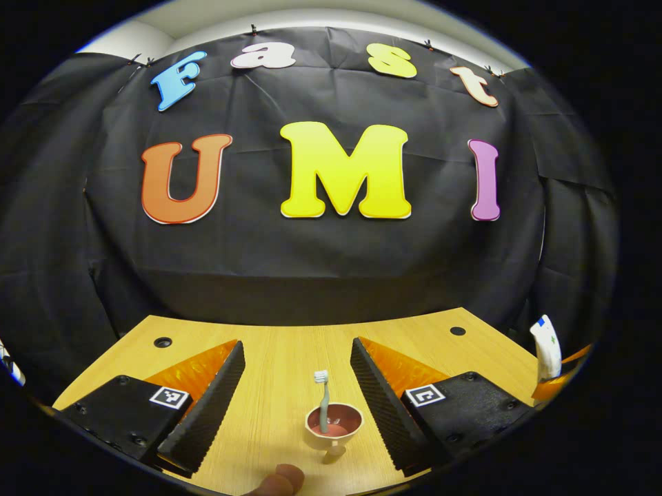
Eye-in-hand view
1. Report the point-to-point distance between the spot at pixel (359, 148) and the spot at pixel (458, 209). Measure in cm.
roughly 34.8 cm
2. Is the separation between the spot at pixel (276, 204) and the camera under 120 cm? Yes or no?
yes
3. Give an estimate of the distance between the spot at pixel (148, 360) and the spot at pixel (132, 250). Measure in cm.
Close to 35.8 cm.
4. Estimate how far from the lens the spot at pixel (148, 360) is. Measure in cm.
27.6 cm from the camera.
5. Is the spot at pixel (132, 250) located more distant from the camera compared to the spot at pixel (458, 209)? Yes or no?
no
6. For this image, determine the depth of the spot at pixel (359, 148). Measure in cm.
52.1 cm, roughly.
